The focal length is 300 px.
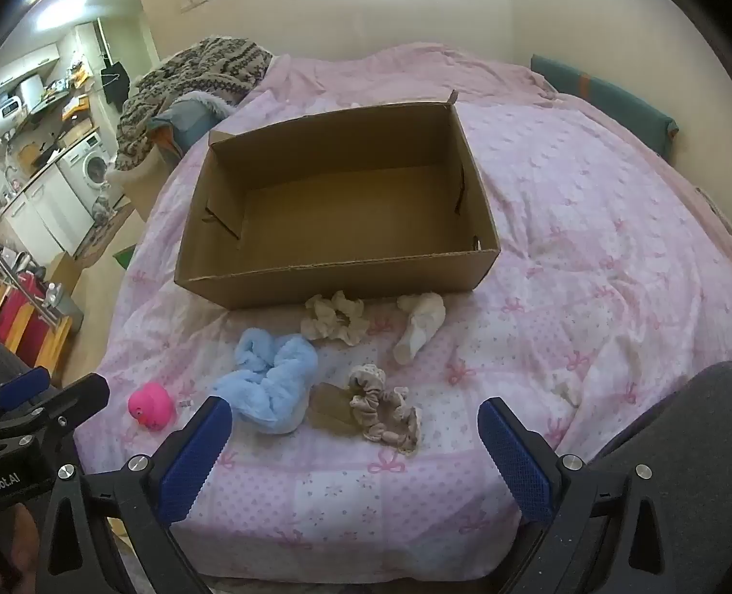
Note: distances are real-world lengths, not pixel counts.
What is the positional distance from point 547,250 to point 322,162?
31.0cm

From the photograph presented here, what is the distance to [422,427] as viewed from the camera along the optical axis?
0.202 meters

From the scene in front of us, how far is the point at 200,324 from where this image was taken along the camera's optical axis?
11.91 inches

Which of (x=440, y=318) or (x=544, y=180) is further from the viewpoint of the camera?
(x=544, y=180)

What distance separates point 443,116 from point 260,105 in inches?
28.18

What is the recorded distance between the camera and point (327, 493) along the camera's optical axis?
0.552 feet

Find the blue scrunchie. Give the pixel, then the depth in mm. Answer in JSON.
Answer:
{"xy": [267, 387], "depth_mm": 202}

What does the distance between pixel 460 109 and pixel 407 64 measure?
2.361 ft

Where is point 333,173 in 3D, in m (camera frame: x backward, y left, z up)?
(-0.369, 0.042, 0.164)

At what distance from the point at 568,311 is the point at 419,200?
21.3cm

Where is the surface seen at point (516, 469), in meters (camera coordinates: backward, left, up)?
(-0.071, -0.047, -0.052)

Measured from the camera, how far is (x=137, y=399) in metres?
0.206

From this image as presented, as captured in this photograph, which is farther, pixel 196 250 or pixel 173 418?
pixel 196 250

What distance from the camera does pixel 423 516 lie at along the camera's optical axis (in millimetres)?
154

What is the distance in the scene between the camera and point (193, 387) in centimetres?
25.2

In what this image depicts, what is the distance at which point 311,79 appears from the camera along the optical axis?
92.5 centimetres

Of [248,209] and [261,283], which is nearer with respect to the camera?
[261,283]

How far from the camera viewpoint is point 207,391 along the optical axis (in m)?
0.249
